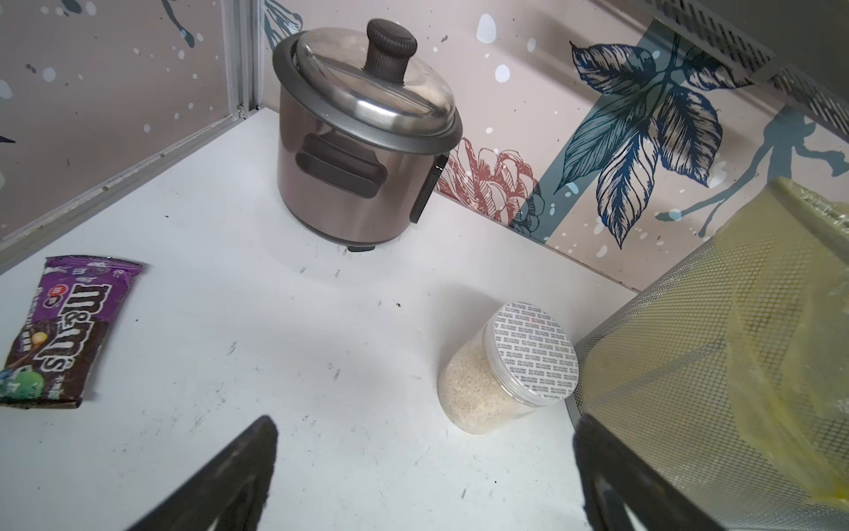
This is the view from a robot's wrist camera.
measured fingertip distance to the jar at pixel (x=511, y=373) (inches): 6.1
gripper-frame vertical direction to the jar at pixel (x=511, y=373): down
